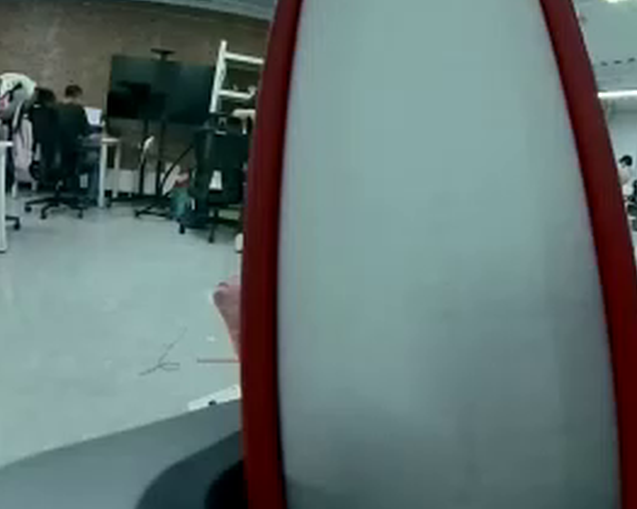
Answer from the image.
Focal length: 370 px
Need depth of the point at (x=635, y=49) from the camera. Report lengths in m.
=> Depth: 2.900 metres.
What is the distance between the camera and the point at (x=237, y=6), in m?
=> It's 4.282 metres away.
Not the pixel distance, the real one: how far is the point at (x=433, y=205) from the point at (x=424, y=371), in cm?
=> Around 2.9 centimetres, point to point.
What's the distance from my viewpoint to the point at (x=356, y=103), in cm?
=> It's roughly 7.2 centimetres from the lens.
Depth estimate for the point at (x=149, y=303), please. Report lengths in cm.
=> Approximately 224.8 centimetres.
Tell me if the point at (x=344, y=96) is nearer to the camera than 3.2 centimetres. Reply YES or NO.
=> NO
